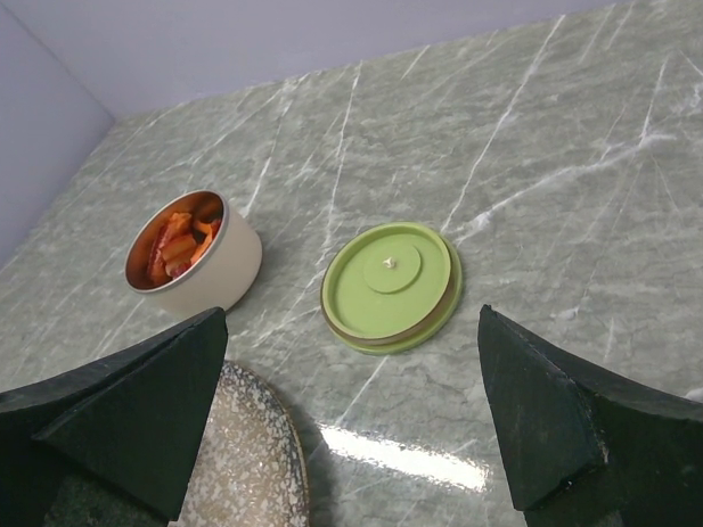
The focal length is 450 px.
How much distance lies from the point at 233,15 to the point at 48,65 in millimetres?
416

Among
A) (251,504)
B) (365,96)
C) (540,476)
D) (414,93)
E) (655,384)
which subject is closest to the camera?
(540,476)

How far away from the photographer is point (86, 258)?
599 millimetres

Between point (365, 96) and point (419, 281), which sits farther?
point (365, 96)

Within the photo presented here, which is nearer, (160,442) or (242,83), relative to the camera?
(160,442)

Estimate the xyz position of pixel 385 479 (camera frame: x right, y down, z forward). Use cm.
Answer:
(2.1, 13.3, 27.4)

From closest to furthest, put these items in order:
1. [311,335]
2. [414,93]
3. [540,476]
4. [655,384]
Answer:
[540,476] < [655,384] < [311,335] < [414,93]

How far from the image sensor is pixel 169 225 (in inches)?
17.56

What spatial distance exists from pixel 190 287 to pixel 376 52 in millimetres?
383

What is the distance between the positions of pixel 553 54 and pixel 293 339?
366mm

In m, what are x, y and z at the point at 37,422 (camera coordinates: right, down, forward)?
(-0.046, 0.023, 0.066)

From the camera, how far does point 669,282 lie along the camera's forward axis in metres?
0.265

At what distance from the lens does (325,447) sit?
11.94 inches

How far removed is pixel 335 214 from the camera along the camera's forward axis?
432 millimetres

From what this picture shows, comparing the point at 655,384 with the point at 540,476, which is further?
the point at 655,384

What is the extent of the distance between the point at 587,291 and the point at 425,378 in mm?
120

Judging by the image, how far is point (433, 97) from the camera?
471 mm

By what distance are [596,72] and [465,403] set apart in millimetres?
316

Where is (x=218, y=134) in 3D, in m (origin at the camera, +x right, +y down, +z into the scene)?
(-0.188, -0.182, 0.638)

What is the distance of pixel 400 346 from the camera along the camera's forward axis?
314 millimetres

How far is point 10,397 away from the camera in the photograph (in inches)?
3.06

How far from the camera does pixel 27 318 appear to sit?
0.579 metres

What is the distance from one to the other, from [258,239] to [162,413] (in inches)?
13.41
